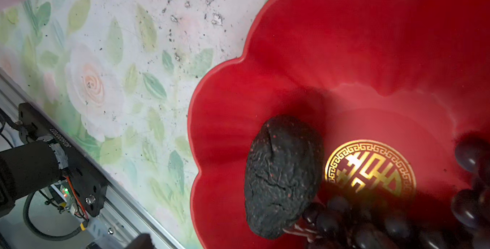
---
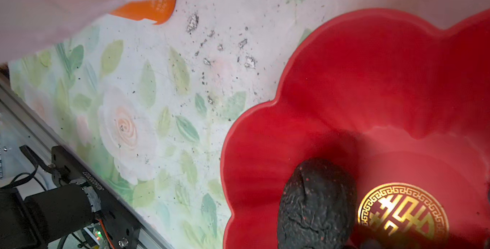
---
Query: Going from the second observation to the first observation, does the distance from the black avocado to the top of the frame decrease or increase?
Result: Decrease.
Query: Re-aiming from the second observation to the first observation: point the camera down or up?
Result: Down.
